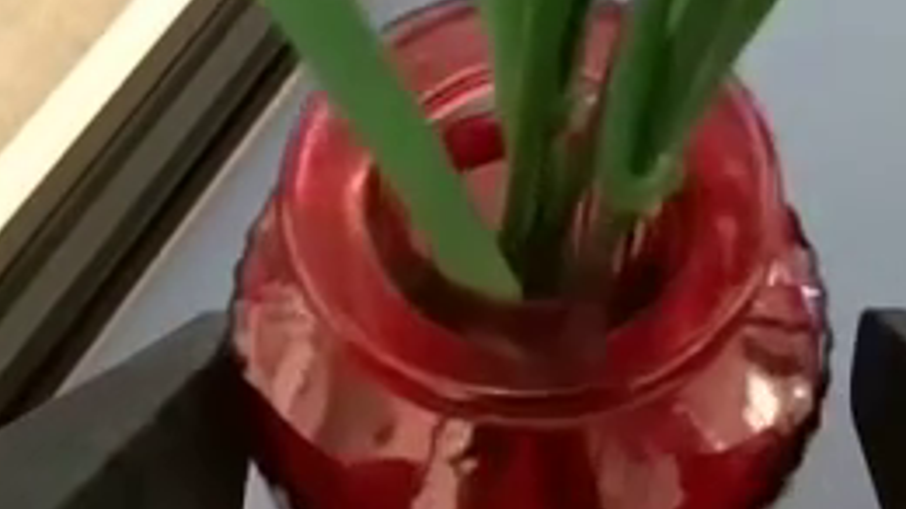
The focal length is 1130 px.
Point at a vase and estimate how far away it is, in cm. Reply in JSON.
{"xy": [527, 385], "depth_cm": 8.1}
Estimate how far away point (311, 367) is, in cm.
8.9
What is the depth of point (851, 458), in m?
0.200
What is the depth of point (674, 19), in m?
0.066
